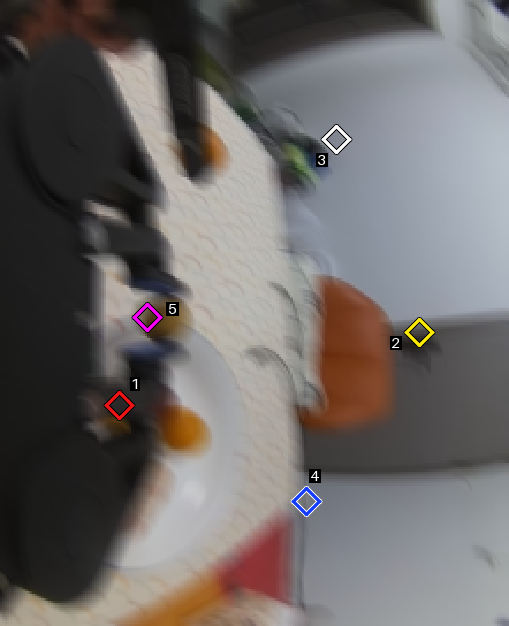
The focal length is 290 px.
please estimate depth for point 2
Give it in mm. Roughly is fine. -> 1433 millimeters
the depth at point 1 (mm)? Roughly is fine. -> 66 millimeters
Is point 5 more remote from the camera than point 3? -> no
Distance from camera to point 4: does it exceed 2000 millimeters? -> no
